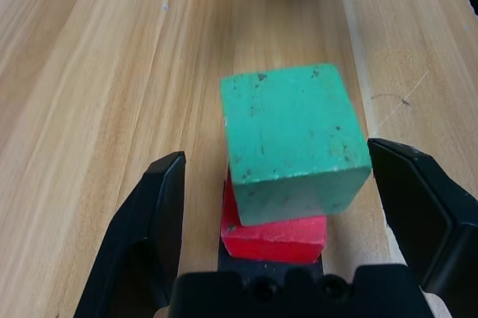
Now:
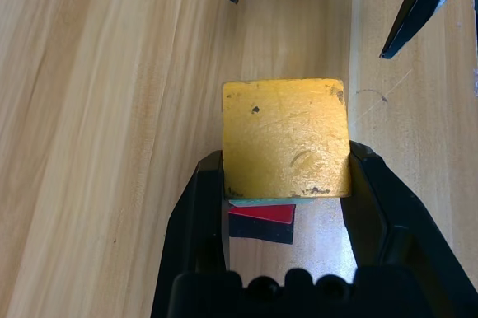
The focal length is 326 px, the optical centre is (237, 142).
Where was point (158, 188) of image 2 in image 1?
hidden
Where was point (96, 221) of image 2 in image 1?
[32, 286]
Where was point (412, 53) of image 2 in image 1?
[424, 56]
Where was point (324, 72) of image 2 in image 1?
hidden
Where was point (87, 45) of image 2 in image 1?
[51, 73]
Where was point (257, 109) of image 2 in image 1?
moved
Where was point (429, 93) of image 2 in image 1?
[456, 93]
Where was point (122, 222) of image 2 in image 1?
[72, 284]
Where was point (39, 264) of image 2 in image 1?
out of view
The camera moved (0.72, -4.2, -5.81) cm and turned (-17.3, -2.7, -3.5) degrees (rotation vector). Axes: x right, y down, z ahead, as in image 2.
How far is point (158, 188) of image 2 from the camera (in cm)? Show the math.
In image 1: hidden, so can't triangulate
Estimated depth ≈ 23.2 cm
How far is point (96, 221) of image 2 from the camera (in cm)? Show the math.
In image 1: (32, 286)
Lens distortion: small
Without the rotation = (32, 286) rotated by (17.3, 2.7, 3.5) degrees = (62, 166)
Shift in y = 166 - 221 = -55 px
Pixels from centre = 166 - 142 = 24 px
Depth = (focal length · move down - pixels from centre · move ahead) / shift = (326 · (-4.2) - 24 · (-5.81)) / (-55) = (-1369.2 - (-139.44)) / (-55) = -1229.76 / (-55) = 22.4 cm
